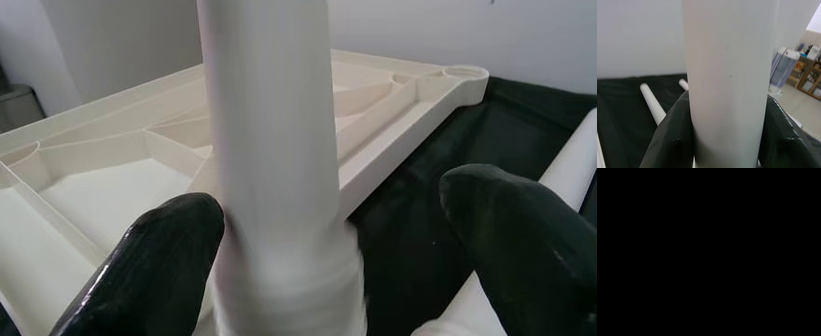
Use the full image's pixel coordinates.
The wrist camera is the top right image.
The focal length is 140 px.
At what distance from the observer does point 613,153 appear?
0.272 m

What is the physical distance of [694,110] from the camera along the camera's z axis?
61 millimetres

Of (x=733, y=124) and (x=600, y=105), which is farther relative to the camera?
(x=600, y=105)

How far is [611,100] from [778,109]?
45.1 centimetres

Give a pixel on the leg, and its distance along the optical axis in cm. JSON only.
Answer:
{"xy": [728, 88], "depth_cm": 5.3}

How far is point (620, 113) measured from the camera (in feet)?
1.195

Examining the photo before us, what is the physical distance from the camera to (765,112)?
67mm

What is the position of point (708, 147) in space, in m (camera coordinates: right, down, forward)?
(-0.001, 0.027, 0.061)

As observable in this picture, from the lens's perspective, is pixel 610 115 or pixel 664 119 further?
pixel 610 115

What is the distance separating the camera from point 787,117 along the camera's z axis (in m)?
0.062

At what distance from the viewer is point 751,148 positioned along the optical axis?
0.061 m

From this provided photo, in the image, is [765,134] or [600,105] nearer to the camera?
[765,134]

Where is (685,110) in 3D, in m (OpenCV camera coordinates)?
(-0.012, 0.012, 0.066)

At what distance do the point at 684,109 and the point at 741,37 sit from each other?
0.131 feet

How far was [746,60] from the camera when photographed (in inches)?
2.06

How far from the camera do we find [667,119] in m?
0.064

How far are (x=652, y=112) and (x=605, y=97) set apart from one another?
0.480 feet

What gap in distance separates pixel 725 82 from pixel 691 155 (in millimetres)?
37
